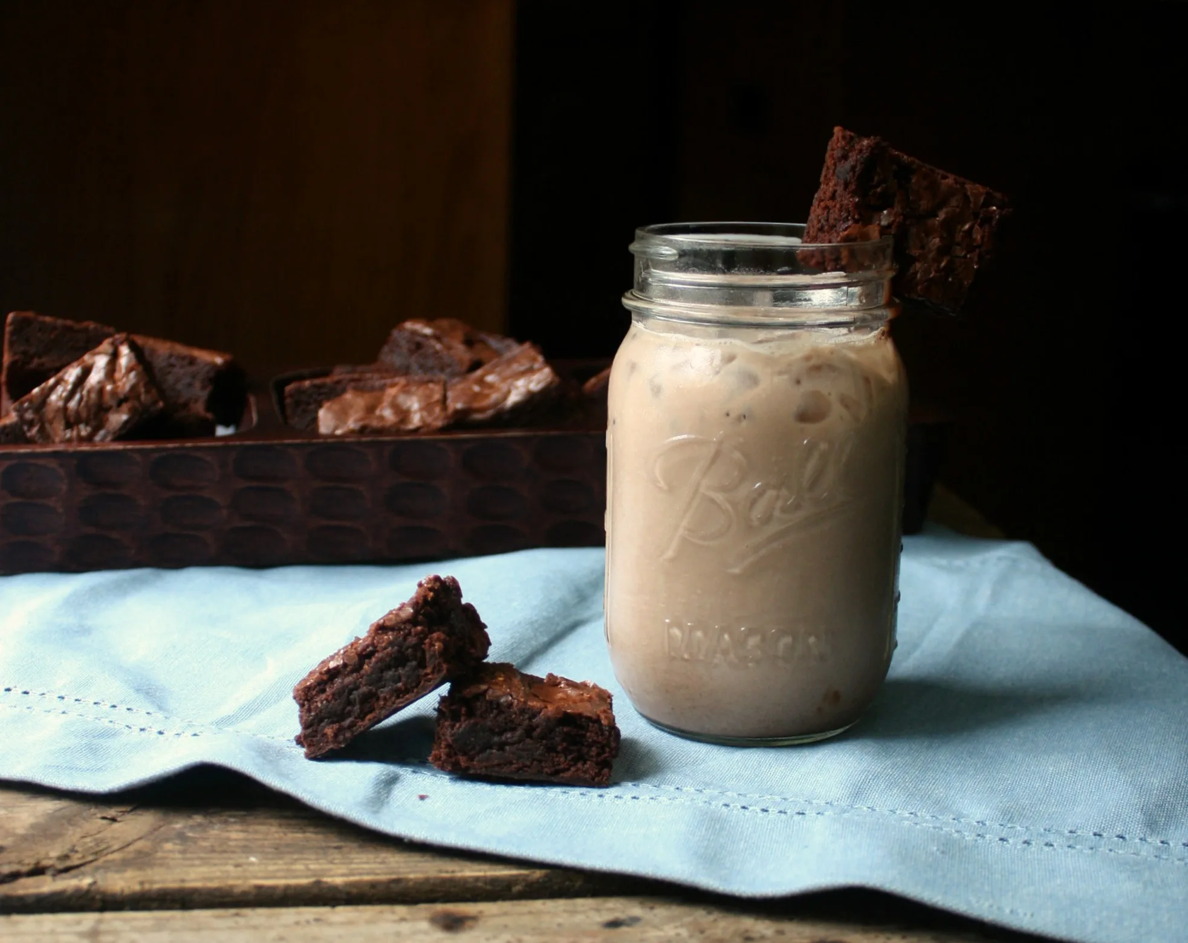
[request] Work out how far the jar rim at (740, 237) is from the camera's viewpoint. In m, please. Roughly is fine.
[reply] About 0.56m.
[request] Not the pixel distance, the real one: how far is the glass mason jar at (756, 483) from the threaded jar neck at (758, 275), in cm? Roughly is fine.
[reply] ~5cm
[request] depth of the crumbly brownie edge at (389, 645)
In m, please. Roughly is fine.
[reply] 0.50m or so.
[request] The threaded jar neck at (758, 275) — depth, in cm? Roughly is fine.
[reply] Roughly 52cm.
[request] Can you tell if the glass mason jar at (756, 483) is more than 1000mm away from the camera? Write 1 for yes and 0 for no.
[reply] 0
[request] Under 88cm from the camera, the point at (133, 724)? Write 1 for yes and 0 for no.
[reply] 1
